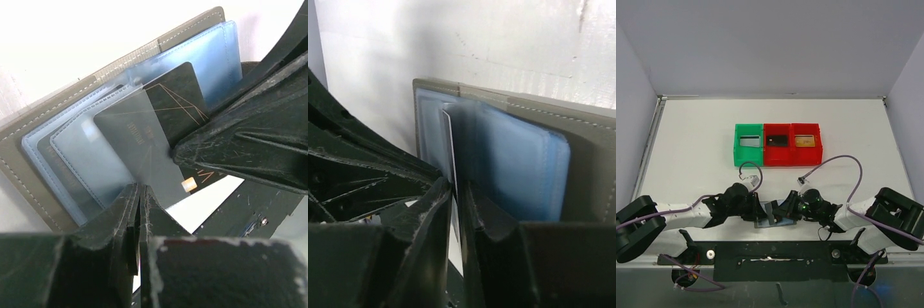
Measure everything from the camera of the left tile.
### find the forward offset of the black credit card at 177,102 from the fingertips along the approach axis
about 27 mm

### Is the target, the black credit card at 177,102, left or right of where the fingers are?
right

